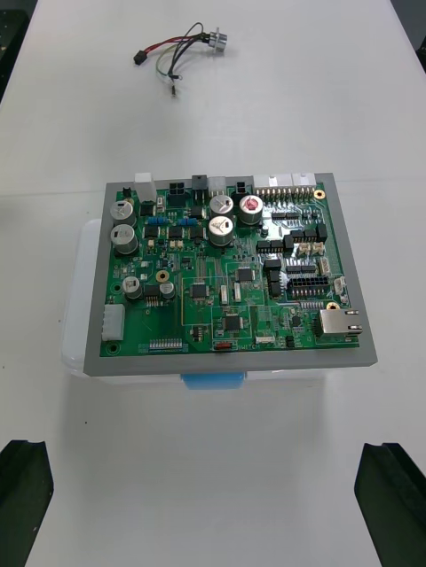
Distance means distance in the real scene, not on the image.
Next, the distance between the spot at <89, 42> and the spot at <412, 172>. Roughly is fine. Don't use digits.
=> sixty-one centimetres
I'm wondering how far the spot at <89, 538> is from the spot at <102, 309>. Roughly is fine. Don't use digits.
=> twenty-two centimetres
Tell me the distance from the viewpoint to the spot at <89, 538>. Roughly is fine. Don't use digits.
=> thirty-one centimetres
